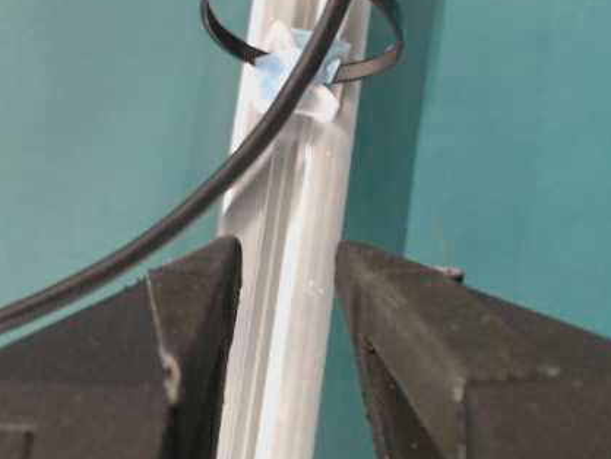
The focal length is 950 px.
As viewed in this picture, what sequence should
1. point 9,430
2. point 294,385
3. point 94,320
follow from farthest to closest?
point 294,385, point 94,320, point 9,430

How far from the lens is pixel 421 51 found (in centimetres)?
26.4

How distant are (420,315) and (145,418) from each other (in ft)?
0.126

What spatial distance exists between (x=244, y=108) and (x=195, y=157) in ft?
0.080

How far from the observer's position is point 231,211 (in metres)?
0.235

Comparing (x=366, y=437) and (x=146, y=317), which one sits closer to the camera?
(x=146, y=317)

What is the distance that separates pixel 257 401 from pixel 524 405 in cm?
15.2

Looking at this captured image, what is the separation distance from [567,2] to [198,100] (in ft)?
0.354

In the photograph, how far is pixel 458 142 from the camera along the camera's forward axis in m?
0.260

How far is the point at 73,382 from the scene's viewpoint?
7.9 cm

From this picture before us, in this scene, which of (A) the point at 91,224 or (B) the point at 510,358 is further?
(A) the point at 91,224

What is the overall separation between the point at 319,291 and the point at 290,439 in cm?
3.5

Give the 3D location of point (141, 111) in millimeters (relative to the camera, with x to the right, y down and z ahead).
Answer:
(-44, -31, 251)

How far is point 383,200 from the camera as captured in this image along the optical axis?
0.254m

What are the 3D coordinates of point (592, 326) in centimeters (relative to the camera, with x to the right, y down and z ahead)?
(7.5, 2.5, 25.3)

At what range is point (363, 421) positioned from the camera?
9.47 inches

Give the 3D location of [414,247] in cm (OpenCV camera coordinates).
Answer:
(2.9, 0.5, 25.2)

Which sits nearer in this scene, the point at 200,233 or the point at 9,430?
the point at 9,430

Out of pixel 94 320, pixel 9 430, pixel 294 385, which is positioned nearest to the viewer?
pixel 9 430

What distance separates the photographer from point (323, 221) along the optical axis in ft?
0.755

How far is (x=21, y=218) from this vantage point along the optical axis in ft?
0.795

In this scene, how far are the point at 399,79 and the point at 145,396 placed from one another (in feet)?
0.643

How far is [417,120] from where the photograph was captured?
26.0 cm
